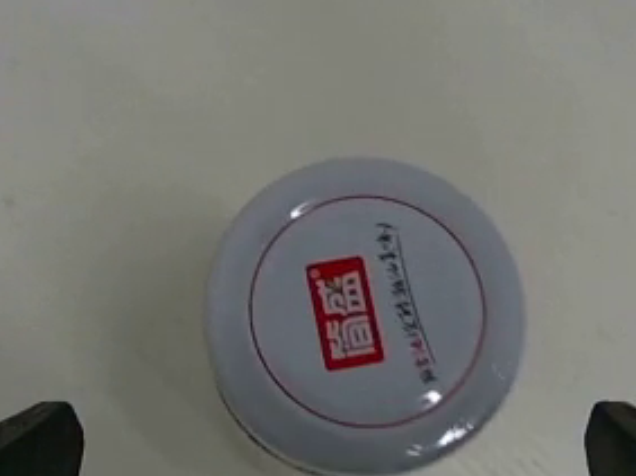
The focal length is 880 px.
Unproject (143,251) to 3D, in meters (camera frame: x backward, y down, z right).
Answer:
(-0.261, 0.004, -0.051)

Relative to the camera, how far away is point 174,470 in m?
0.243

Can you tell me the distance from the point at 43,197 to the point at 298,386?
5.40 inches

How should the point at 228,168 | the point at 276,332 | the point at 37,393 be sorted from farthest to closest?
1. the point at 228,168
2. the point at 37,393
3. the point at 276,332

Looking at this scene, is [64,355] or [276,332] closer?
[276,332]

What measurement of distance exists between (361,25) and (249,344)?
0.158 m

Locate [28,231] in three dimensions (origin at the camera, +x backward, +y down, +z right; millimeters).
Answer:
(-261, -1, -84)

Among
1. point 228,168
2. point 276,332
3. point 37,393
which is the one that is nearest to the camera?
point 276,332

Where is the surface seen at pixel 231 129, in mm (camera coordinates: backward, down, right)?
(-275, -32, -26)

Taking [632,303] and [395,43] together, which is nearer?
[632,303]

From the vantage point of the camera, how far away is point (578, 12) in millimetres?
296

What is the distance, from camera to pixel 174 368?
25.1 centimetres

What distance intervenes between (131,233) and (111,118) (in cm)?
3.7

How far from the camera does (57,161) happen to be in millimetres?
268

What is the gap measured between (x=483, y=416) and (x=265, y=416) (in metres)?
0.040

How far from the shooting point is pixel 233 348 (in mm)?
158

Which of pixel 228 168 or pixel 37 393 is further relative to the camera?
pixel 228 168

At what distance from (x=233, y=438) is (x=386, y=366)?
0.100m

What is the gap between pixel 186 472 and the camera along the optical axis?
0.797 ft

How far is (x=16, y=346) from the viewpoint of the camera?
0.251m

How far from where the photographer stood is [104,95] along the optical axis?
10.84 inches

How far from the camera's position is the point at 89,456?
24.2 centimetres

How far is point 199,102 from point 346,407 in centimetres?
14.6
